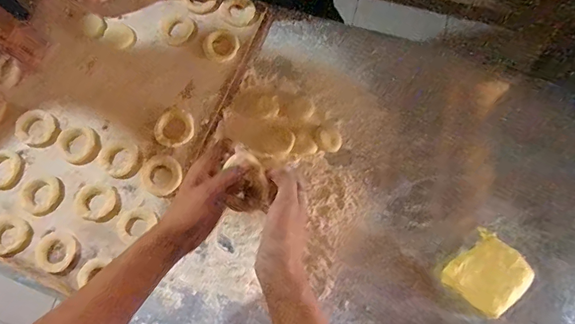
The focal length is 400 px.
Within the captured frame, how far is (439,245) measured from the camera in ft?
2.287

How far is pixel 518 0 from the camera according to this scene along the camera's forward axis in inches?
61.02

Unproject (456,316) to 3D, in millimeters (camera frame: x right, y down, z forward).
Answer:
(247, 229, 654)

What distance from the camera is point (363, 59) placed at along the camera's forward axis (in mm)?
779

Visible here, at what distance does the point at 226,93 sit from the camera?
2.347 feet

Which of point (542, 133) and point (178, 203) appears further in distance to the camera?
point (542, 133)

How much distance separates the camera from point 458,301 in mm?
660

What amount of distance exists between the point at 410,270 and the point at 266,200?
305 mm

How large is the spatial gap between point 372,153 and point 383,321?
26.9 centimetres

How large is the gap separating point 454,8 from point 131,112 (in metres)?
1.437

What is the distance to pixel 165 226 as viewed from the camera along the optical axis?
1.554ft

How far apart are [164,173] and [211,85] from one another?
0.180 m

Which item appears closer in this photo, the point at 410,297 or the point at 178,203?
the point at 178,203

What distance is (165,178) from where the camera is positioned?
2.139 ft

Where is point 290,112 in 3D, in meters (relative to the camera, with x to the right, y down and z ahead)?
(0.002, -0.089, 0.724)

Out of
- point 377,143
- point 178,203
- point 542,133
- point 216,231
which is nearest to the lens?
point 178,203

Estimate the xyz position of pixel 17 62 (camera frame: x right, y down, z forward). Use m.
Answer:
(-0.482, -0.177, 0.650)

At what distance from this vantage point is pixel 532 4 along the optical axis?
5.000 feet

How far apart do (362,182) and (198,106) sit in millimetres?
311

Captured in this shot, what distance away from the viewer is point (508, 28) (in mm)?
1592

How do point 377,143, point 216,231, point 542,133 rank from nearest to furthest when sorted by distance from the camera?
1. point 216,231
2. point 377,143
3. point 542,133

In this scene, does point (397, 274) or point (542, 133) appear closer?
point (397, 274)

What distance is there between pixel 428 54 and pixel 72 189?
0.736 meters
